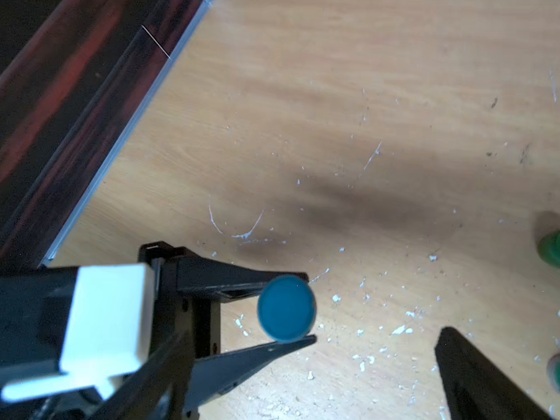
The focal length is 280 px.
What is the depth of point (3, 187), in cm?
45.9
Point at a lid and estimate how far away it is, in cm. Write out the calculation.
Pixel: (287, 308)
Opposite edges: (257, 317), (315, 301)
Size in the image = sqrt((315 - 257)^2 + (317 - 301)^2) = 60 px
Real size ≈ 3.2 cm
Depth = focal length * real size / size in the image = 280 * 3.2 / 60 = 14.9 cm
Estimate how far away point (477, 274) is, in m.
0.299
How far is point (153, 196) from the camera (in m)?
0.462
